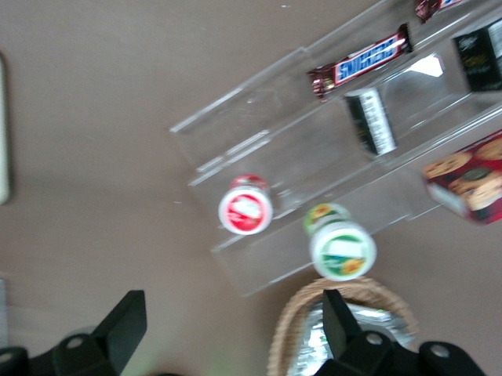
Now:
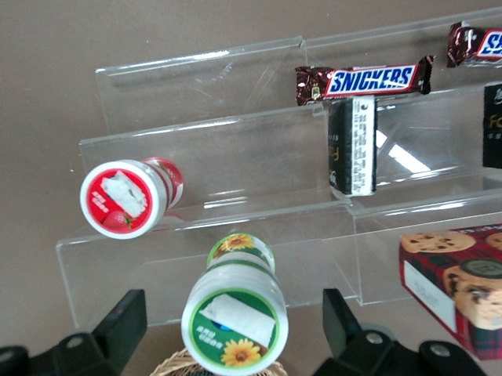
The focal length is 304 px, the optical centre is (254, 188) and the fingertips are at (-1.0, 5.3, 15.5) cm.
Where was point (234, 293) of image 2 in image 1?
[337, 238]
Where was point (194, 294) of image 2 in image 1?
[315, 246]
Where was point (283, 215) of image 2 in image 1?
[340, 184]
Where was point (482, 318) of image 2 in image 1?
[475, 204]
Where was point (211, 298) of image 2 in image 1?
[325, 245]
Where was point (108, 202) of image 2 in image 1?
[240, 216]
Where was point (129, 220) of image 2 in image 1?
[255, 221]
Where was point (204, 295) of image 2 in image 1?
[321, 245]
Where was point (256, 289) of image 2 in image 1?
[348, 232]
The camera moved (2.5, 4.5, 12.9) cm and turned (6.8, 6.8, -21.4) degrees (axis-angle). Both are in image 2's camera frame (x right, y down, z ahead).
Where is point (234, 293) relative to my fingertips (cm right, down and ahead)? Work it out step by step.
Same point in image 1: (337, 238)
Lens distortion: small
Corrected for the turn = (337, 238) rotated by (-6.8, -6.8, 21.4) degrees = (271, 295)
Shift in x = 271 − 234 = 37 px
Pixels from centre = 271 − 254 = 17 px
Depth = (focal length × move right − pixels from centre × move ahead) ÷ shift = (304 × 2.5 − 17 × 12.9) ÷ 37 = (760 − 219.3) ÷ 37 = 540.7 ÷ 37 = 14.6 cm
Right of the camera = (x − centre x) × depth ÷ focal length = (234 − 254) × 14.6 ÷ 304 = -1.0 cm
Down from the camera = (y − centre y) × depth ÷ focal length = (293 − 188) × 14.6 ÷ 304 = 5.0 cm
Offset = (right, down, depth) − fingertips = (-1.0, 5.0, 14.6) − (-1.0, 5.3, 15.5) = (0.0, -0.3, -0.9) cm
Would closing now pinch that exact spot? yes
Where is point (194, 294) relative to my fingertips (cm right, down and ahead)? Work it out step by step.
Same point in image 1: (315, 246)
Lens distortion: small
Corrected for the turn = (315, 246) rotated by (-6.8, -6.8, 21.4) degrees = (248, 295)
Shift in x = 248 − 194 = 54 px
Pixels from centre = 248 − 254 = -6 px
Depth = (focal length × move right − pixels from centre × move ahead) ÷ shift = (304 × 2.5 − (-6) × 12.9) ÷ 54 = (760 − (-77.4)) ÷ 54 = 837.4 ÷ 54 = 15.5 cm
Right of the camera = (x − centre x) × depth ÷ focal length = (194 − 254) × 15.5 ÷ 304 = -3.1 cm
Down from the camera = (y − centre y) × depth ÷ focal length = (294 − 188) × 15.5 ÷ 304 = 5.4 cm
Offset = (right, down, depth) − fingertips = (-3.1, 5.4, 15.5) − (-1.0, 5.3, 15.5) = (-2.1, 0.1, 0.0) cm
Would closing now pinch that exact spot? maybe
